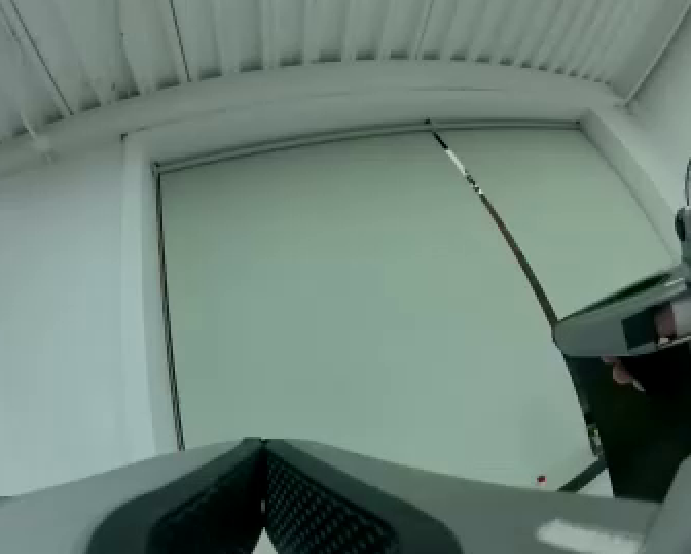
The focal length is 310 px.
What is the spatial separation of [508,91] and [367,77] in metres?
1.140

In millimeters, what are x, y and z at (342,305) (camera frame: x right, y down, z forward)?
(-11, 119, 1300)

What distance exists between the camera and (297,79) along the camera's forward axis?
158.7cm

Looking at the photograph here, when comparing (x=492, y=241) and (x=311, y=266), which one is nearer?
(x=311, y=266)

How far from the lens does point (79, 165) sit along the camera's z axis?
119.0 cm

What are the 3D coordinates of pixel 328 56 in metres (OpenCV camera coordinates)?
(-0.039, -1.318, 1.679)

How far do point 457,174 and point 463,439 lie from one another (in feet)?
4.610

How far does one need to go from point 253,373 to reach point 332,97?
1.529m

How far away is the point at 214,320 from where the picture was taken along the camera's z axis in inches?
45.56

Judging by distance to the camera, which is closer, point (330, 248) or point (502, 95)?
point (330, 248)

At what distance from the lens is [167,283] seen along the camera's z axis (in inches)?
46.66

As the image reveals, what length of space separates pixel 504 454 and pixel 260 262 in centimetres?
130.4

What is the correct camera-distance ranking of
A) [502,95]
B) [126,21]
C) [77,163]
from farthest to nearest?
[502,95] > [77,163] > [126,21]

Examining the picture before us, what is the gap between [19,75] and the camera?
0.870 metres

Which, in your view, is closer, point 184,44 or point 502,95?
point 184,44

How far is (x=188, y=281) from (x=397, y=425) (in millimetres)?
1036

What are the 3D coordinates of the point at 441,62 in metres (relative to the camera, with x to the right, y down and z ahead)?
(0.708, -1.422, 1.933)

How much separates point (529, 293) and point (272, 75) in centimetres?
177.1

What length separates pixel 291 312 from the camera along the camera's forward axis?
1.240 metres

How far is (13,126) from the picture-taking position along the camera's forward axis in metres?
1.042

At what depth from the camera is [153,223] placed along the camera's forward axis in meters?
1.240

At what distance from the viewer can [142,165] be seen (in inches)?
49.44

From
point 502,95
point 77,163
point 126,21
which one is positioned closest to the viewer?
point 126,21
